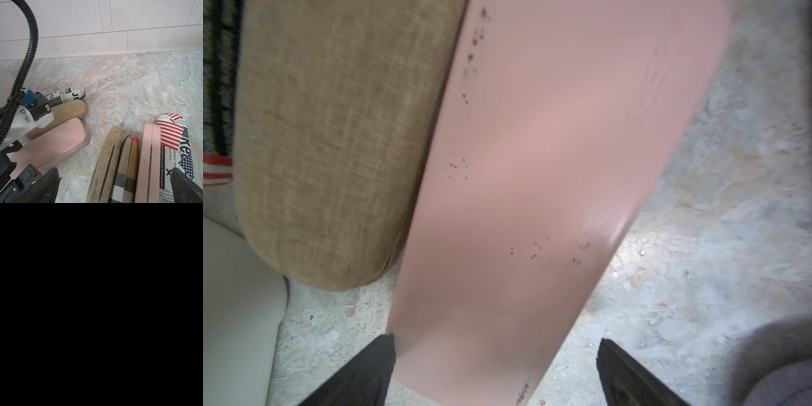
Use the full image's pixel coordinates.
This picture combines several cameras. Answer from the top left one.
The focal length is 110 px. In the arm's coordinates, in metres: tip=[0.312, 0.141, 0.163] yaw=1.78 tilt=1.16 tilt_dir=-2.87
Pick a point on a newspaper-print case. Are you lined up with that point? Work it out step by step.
Newspaper-print case: at (68, 93)
Where the gripper would land if lowered straight down: (122, 189)
Gap right in the picture: about -0.151 m
Gap up in the picture: about 0.219 m
Picture right, in the arm's axes = (cos(yaw), sin(yaw)) = (cos(1.78), sin(1.78)) = (-0.208, 0.978)
Picture up, in the arm's axes = (-sin(yaw), cos(yaw)) = (-0.978, -0.208)
Move = gap right * picture right + gap up * picture up = -0.151 * (-0.208, 0.978) + 0.219 * (-0.978, -0.208) = (-0.183, -0.193) m
Target = tip + move = (0.312, 0.141) + (-0.183, -0.193) = (0.129, -0.052) m
Length of the move = sqrt((-0.183)^2 + (-0.193)^2) = 0.266 m
Lined up (within 0.02 m)? 0.266 >= 0.02, so no
